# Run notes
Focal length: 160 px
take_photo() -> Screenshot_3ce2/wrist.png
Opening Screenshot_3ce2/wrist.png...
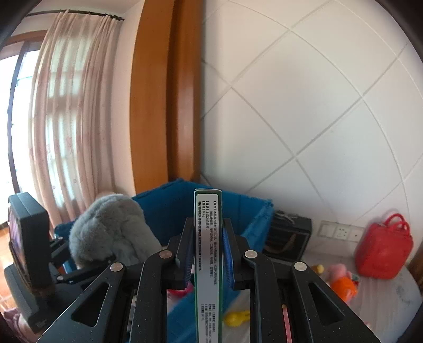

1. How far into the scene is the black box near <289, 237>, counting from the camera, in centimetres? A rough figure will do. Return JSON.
{"value_cm": 56}
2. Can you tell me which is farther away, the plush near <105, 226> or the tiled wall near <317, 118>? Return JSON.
{"value": "tiled wall"}
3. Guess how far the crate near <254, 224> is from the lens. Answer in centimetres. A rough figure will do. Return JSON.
{"value_cm": 38}
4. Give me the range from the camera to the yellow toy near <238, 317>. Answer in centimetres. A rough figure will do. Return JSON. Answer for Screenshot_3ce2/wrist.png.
{"value_cm": 36}
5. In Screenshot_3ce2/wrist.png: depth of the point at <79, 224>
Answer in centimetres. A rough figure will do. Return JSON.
{"value_cm": 16}
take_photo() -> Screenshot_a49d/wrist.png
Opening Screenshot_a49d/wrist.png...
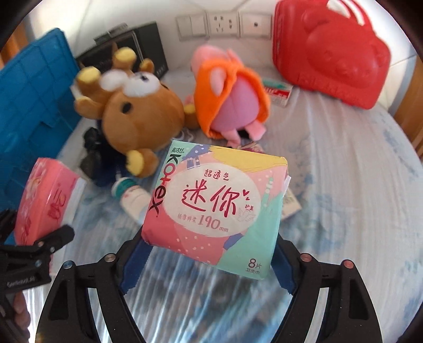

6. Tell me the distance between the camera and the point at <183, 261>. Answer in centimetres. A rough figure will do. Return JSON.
{"value_cm": 16}
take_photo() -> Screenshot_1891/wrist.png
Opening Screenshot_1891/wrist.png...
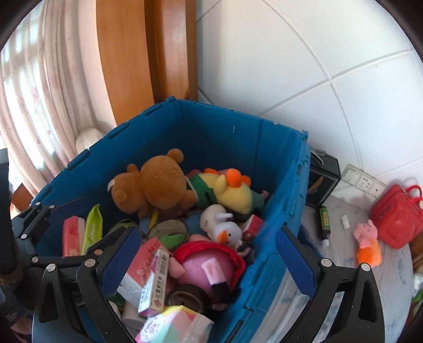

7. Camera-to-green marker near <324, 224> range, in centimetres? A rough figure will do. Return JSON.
{"value_cm": 43}
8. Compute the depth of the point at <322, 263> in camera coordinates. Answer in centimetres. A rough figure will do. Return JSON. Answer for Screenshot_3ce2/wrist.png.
{"value_cm": 53}
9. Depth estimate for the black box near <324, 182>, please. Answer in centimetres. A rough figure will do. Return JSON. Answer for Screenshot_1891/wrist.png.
{"value_cm": 43}
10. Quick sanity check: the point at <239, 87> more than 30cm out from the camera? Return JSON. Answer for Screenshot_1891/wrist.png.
{"value": true}
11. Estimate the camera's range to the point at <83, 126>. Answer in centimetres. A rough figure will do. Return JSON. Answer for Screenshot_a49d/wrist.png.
{"value_cm": 32}
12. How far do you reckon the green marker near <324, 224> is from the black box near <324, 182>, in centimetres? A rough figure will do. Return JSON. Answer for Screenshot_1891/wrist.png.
{"value_cm": 14}
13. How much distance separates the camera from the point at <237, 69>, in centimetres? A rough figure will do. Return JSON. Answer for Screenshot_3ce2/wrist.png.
{"value_cm": 59}
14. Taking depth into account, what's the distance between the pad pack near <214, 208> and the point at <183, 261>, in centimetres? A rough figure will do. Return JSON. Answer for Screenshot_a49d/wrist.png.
{"value_cm": 11}
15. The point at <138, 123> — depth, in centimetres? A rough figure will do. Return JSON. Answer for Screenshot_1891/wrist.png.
{"value_cm": 36}
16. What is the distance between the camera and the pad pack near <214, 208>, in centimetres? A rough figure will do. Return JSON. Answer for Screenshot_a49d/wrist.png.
{"value_cm": 9}
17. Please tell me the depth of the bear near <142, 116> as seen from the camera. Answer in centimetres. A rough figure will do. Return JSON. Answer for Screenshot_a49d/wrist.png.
{"value_cm": 17}
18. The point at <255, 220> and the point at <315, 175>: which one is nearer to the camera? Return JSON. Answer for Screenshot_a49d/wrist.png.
{"value": "point at <255, 220>"}
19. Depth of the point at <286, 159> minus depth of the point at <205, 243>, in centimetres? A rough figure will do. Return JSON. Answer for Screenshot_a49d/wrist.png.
{"value_cm": 12}
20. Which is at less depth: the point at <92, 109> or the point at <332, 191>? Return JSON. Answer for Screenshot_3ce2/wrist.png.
{"value": "point at <332, 191>"}
